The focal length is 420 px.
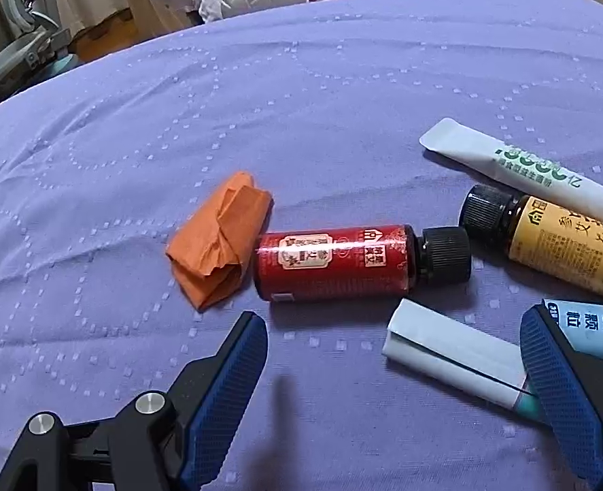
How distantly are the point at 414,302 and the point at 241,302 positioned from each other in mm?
63

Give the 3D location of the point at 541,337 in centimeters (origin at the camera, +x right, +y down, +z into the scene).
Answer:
(5.9, 2.5, 9.1)

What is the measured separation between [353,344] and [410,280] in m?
0.03

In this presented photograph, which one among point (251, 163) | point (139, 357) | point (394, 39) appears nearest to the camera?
point (139, 357)

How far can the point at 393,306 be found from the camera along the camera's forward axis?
0.14 meters

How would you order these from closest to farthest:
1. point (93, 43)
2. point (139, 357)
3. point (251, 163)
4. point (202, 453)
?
1. point (202, 453)
2. point (139, 357)
3. point (251, 163)
4. point (93, 43)

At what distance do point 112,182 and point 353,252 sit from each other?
0.16 meters

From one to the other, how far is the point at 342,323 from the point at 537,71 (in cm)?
17.3

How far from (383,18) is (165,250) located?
0.21 m

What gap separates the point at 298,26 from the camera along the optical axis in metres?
0.27

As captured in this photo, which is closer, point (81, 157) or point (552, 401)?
point (552, 401)

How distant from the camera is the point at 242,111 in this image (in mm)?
224

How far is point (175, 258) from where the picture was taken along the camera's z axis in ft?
0.53

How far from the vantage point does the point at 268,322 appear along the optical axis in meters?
0.15

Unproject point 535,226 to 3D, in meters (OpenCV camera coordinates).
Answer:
(0.074, -0.005, 0.119)

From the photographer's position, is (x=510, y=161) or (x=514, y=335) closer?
(x=514, y=335)

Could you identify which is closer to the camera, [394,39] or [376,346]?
[376,346]

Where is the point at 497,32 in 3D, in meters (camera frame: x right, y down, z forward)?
(0.120, -0.136, 0.219)

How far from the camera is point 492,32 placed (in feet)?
0.72

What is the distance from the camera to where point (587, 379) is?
2.78 inches

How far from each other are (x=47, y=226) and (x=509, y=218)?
236 mm

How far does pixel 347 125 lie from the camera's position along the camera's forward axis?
0.20m

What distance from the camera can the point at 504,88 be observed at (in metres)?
0.19
